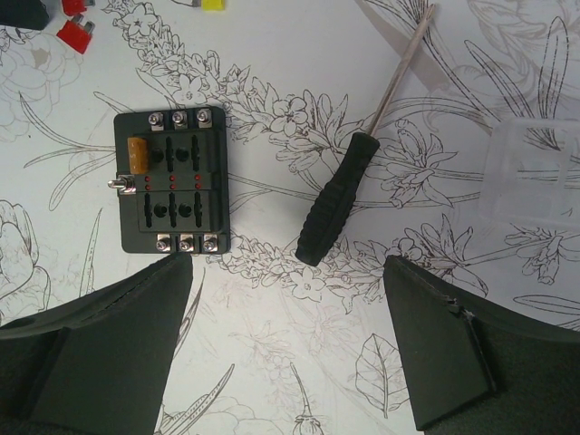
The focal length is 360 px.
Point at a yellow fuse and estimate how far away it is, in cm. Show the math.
Location: (136, 144)
Edge pixels: (138, 138), (138, 174)
Size in the image = 174 - 138 = 36 px
Real size ≈ 1.9 cm
Distance = focal length × real size / size in the image = 360 × 1.9 / 36 = 19.0 cm
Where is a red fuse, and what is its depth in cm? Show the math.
Location: (77, 35)
Edge pixels: (66, 22), (89, 40)
Size in the image = √((89 - 66)² + (40 - 22)²) = 29 px
Real size ≈ 1.8 cm
Distance = focal length × real size / size in the image = 360 × 1.8 / 29 = 22.3 cm
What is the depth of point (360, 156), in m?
0.18
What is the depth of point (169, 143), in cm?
19.4
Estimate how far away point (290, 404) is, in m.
0.22
